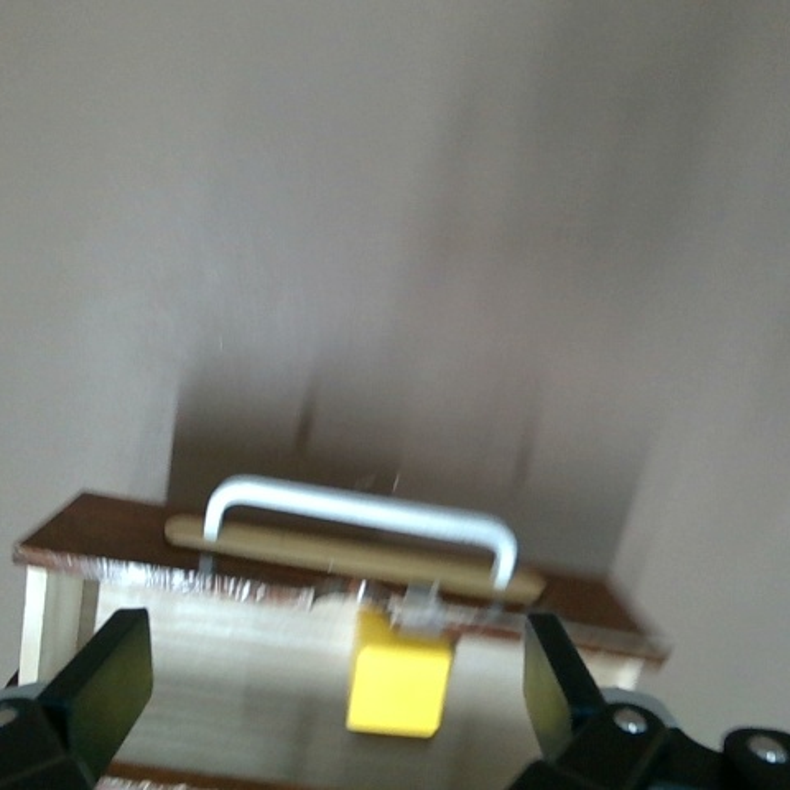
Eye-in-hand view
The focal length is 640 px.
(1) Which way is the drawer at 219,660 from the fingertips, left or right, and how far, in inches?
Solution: About 3.4 inches to the left, I think.
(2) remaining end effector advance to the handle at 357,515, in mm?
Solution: Something like 159 millimeters.
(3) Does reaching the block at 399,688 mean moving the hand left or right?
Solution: That's right.
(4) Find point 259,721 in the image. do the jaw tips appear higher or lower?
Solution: In the image, the jaw tips appear higher than point 259,721.
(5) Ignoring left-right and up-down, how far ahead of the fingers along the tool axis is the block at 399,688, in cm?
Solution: 15.8 centimeters in the pointing direction.
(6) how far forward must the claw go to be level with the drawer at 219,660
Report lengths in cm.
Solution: 20.6 centimeters along the approach axis.
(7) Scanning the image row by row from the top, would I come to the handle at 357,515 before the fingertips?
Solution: Yes.
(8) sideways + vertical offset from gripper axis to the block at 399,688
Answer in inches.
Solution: Move the gripper 0.8 inches to the right and 4.4 inches down.
